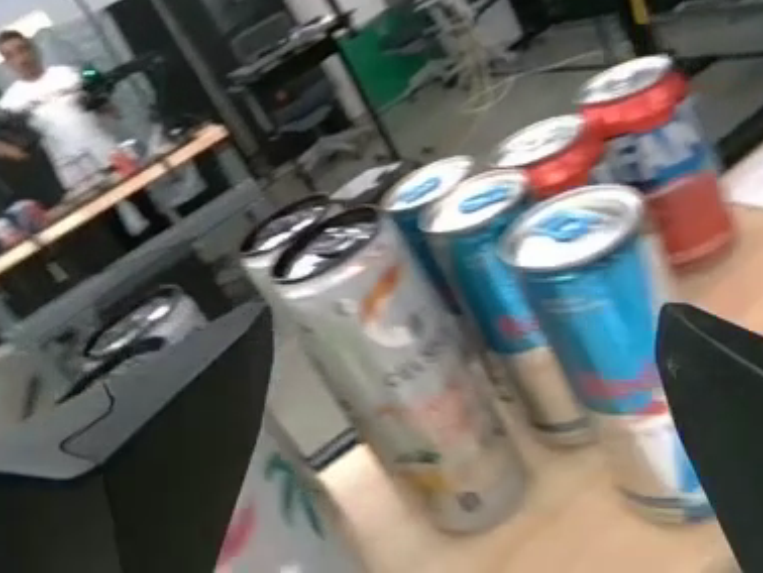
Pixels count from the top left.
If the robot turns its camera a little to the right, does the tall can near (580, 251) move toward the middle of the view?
yes

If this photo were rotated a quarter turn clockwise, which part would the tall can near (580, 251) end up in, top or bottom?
bottom

